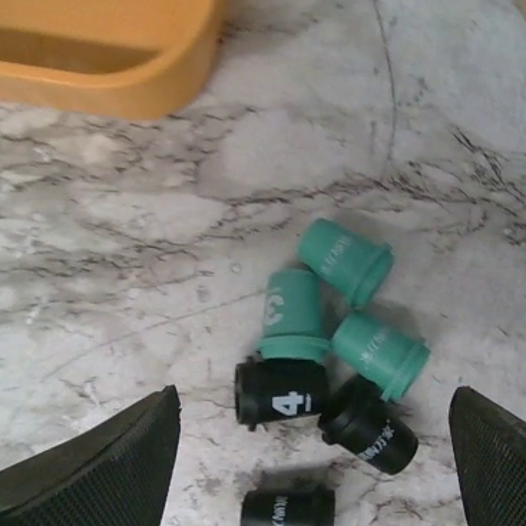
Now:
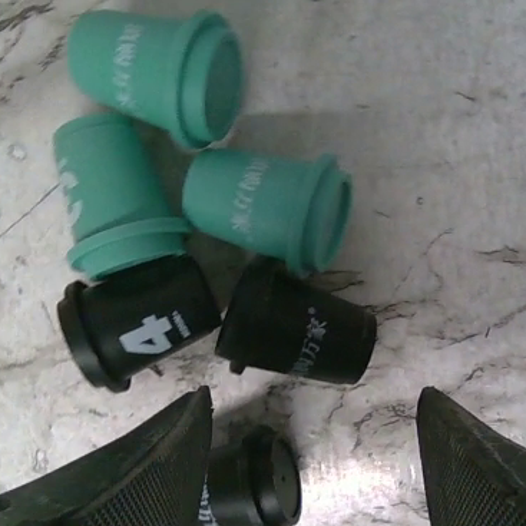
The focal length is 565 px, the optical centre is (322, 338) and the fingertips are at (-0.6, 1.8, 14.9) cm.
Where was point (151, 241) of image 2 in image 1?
[307, 349]
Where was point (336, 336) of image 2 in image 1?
[396, 441]
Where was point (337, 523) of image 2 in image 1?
out of view
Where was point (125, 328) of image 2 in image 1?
[277, 393]
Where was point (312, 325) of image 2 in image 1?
[386, 429]
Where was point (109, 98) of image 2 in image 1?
[316, 265]
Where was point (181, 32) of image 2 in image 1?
[376, 251]
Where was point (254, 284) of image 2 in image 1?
[364, 394]
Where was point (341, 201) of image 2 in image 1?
[421, 365]
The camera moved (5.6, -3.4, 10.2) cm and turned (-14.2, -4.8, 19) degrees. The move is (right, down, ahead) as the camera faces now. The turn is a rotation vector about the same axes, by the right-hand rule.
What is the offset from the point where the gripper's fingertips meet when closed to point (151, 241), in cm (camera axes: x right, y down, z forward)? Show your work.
In image 1: (307, 349)
Lens distortion: small
With the camera's turn undone = (307, 349) rotated by (14.2, 4.8, -19) degrees = (335, 206)
Disparity in x = 335 − 151 = 184 px
Pixels from centre = 335 − 322 = 13 px
Depth = (focal length × move right − pixels from centre × move ahead) ÷ disparity = (565 × 5.6 − 13 × 10.2) ÷ 184 = (3164 − 132.6) ÷ 184 = 3031.4 ÷ 184 = 16.5 cm
Right of the camera = (x − centre x) × depth ÷ focal length = (151 − 322) × 16.5 ÷ 565 = -5.0 cm
Down from the camera = (y − centre y) × depth ÷ focal length = (241 − 338) × 16.5 ÷ 565 = -2.8 cm
Offset = (right, down, depth) − fingertips = (-5.0, -2.8, 16.5) − (-0.6, 1.8, 14.9) = (-4.4, -4.6, 1.6) cm
Between the fingers? no
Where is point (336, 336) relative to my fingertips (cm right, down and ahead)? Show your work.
In image 1: (396, 441)
Lens distortion: small
With the camera's turn undone = (396, 441) rotated by (14.2, 4.8, -19) degrees = (450, 265)
Disparity in x = 450 − 336 = 114 px
Pixels from centre = 450 − 322 = 128 px
Depth = (focal length × move right − pixels from centre × move ahead) ÷ disparity = (565 × 5.6 − 128 × 10.2) ÷ 114 = (3164 − 1305.6) ÷ 114 = 1858.4 ÷ 114 = 16.3 cm
Right of the camera = (x − centre x) × depth ÷ focal length = (336 − 322) × 16.3 ÷ 565 = 0.4 cm
Down from the camera = (y − centre y) × depth ÷ focal length = (336 − 338) × 16.3 ÷ 565 = -0.1 cm
Offset = (right, down, depth) − fingertips = (0.4, -0.1, 16.3) − (-0.6, 1.8, 14.9) = (1.0, -1.9, 1.4) cm
Between the fingers? no
